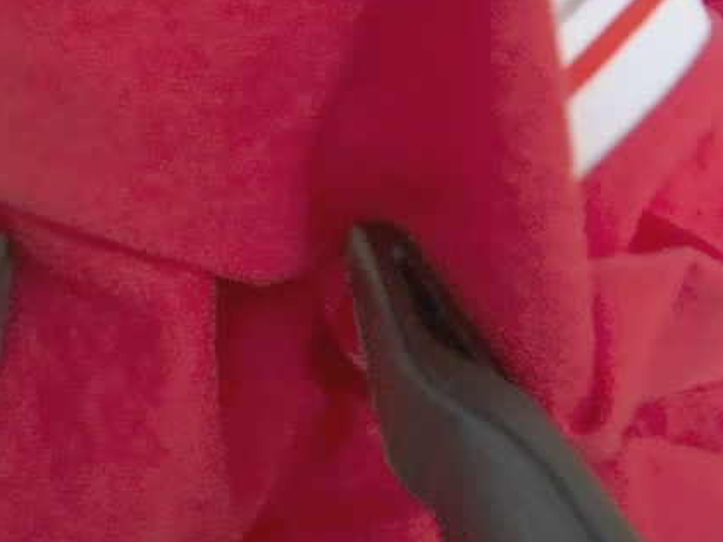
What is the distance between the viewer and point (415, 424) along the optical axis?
0.276ft

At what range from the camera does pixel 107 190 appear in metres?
0.089

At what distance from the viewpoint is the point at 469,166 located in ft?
0.310

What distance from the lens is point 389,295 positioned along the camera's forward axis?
0.092m

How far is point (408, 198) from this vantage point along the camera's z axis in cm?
10.0

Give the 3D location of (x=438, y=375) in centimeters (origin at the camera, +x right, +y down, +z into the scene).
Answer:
(0.6, 0.9, 8.4)

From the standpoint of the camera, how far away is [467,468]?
78 mm

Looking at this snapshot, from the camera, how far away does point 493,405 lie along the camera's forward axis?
8.1 cm

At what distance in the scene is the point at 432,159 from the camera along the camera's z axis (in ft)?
0.316

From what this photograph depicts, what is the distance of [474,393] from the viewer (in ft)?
0.269
